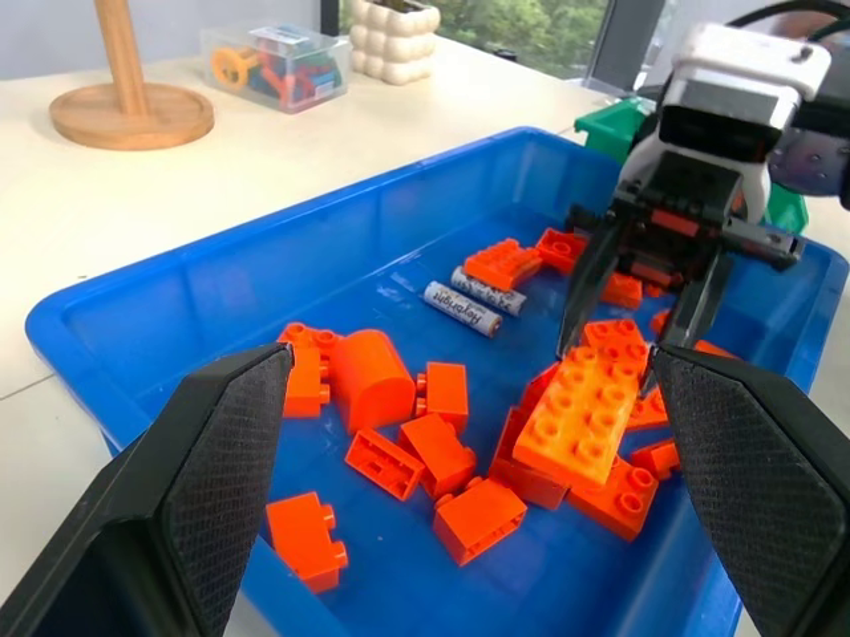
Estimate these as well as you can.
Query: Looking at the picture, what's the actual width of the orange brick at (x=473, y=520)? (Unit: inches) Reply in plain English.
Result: The real-world width of the orange brick at (x=473, y=520) is close to 1.3 in.
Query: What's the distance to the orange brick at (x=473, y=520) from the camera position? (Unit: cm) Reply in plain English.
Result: In camera coordinates, the orange brick at (x=473, y=520) has a depth of 19.4 cm.
